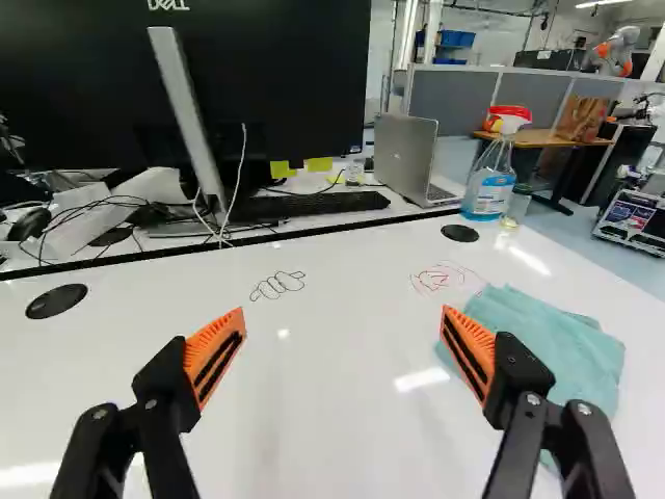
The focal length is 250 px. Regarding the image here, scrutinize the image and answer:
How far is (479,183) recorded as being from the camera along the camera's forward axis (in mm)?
630

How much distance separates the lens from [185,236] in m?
0.58

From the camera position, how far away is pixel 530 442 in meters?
0.09

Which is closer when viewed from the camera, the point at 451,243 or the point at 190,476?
the point at 190,476

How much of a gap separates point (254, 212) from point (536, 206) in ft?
10.28

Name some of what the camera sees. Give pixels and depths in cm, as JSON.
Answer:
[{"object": "black scribble", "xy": [278, 286], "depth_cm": 45.7}, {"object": "red scribble", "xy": [442, 280], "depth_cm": 48.0}, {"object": "keyboard", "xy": [313, 207], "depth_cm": 69.3}, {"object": "laptop", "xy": [407, 155], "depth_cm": 73.3}, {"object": "towel", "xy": [566, 348], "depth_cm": 32.1}, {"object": "spray bottle", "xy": [490, 182], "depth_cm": 62.0}]

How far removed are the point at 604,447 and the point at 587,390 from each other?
0.963ft

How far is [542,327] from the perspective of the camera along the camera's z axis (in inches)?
13.10

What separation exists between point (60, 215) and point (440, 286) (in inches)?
29.51

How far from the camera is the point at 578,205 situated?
2688 mm

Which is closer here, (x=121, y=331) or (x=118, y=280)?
(x=121, y=331)

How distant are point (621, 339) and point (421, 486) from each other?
380mm

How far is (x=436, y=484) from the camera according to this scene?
0.749ft

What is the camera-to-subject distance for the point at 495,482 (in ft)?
0.25

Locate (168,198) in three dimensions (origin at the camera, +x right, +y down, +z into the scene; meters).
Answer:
(-0.437, -0.152, 0.624)

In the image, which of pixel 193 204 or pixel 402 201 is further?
pixel 402 201

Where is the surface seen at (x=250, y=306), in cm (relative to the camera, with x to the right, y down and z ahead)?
(-15.1, 8.0, 41.3)

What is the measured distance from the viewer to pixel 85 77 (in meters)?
0.44
